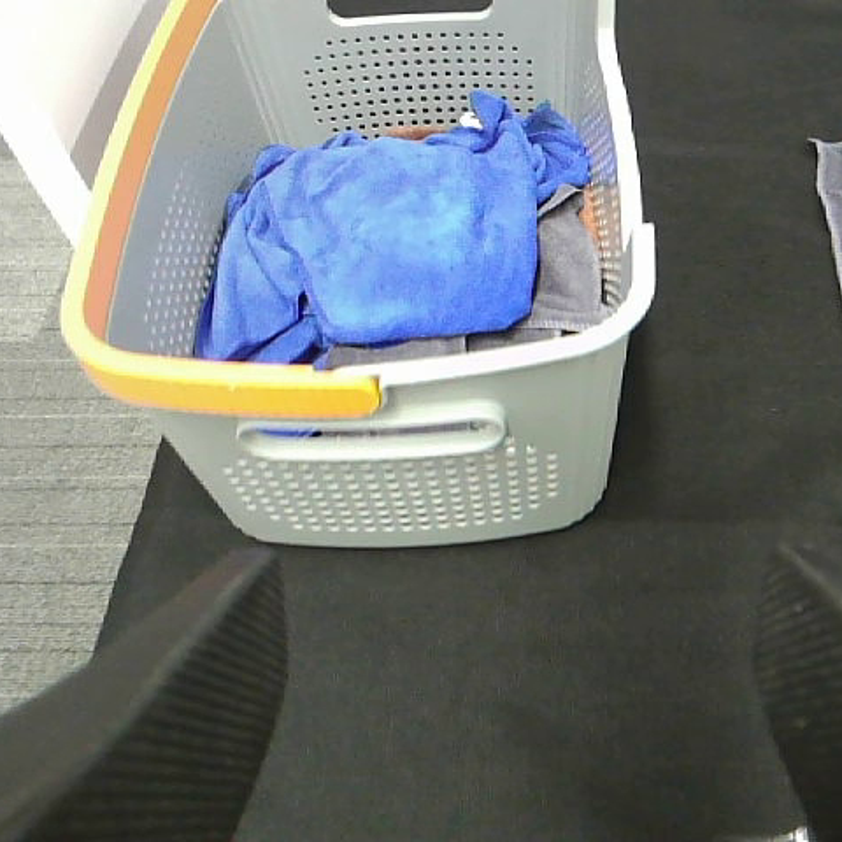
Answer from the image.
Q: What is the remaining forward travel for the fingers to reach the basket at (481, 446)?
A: About 26.5 cm
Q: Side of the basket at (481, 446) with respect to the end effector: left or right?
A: Left
